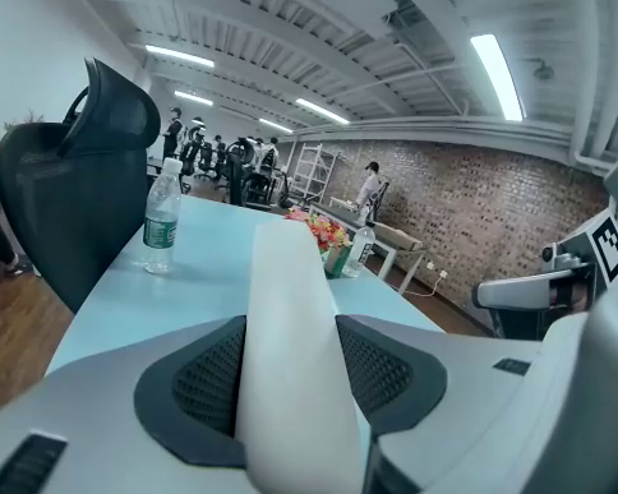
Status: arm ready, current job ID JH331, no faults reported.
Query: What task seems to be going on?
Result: A gripper seems to be moving a long white object over a light blue table.
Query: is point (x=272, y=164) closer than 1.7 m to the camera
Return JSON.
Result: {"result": false}
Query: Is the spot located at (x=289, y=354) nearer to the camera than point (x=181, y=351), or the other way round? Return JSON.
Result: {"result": "point (x=181, y=351)"}
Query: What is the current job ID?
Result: JH331
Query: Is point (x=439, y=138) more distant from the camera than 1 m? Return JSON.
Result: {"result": true}
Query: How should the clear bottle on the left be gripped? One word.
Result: Gently
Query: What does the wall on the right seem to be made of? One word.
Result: Brick
